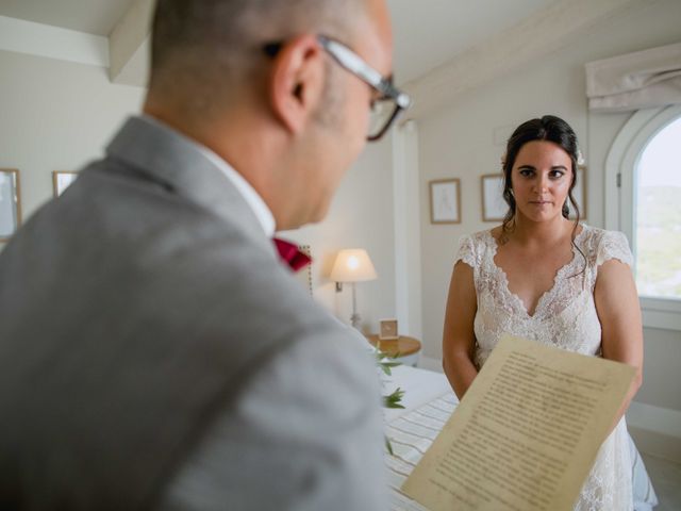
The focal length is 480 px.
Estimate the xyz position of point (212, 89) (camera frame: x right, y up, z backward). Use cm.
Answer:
(-12, 16, -46)

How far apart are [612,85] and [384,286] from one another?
7.98ft

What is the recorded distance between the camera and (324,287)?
4.61m

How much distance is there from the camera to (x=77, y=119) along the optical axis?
3037 millimetres

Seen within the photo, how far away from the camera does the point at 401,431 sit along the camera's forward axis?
208 centimetres

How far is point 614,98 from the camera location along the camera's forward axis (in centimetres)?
326

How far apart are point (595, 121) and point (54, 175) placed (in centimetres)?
365

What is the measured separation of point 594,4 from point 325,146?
11.7ft

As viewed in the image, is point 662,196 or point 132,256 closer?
point 132,256

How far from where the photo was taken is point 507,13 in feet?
11.2

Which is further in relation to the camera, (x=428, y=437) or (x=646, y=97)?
(x=646, y=97)

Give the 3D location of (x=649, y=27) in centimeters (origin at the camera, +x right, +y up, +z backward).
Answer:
(205, 151, -320)

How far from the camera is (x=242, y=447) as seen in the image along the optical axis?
0.30 m

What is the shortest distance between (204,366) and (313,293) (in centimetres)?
421

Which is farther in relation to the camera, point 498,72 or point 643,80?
point 498,72

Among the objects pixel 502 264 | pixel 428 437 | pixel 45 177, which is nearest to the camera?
pixel 502 264

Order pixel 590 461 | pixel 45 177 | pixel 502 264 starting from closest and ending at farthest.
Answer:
pixel 590 461, pixel 502 264, pixel 45 177

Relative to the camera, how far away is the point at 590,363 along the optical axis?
865 millimetres

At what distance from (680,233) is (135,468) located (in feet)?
12.6

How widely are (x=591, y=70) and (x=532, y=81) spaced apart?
19.5 inches

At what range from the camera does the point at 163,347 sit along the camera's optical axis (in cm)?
32

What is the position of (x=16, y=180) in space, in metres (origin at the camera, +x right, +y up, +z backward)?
(-1.89, 0.44, -2.82)

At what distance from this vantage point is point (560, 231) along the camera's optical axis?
1592 mm
